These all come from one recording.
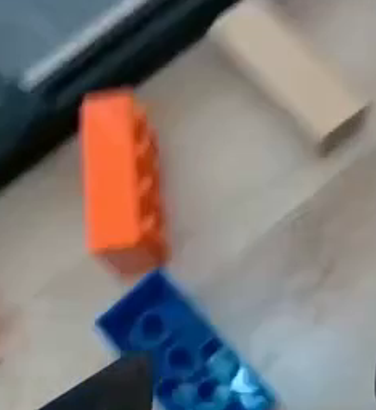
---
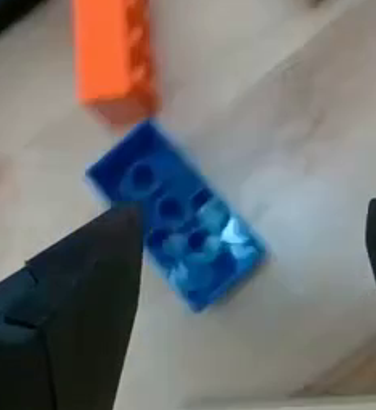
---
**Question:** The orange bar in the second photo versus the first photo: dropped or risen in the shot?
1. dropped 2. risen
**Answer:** 2

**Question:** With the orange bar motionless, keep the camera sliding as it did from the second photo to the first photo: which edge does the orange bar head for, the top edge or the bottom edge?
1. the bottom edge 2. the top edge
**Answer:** 1

